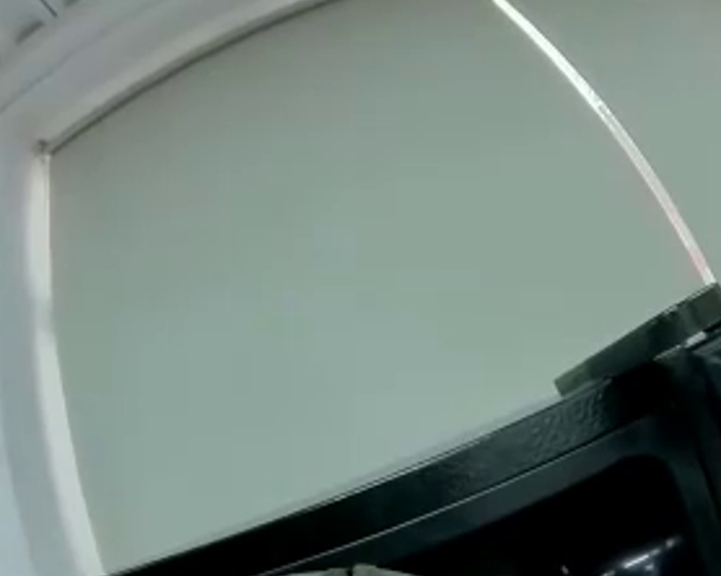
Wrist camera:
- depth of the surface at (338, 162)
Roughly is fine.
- 1049 millimeters
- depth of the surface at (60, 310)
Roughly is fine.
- 1024 millimeters
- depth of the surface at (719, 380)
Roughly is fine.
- 95 millimeters
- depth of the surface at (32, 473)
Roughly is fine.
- 688 millimeters
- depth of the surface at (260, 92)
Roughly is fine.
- 1192 millimeters
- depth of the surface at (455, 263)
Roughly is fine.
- 909 millimeters
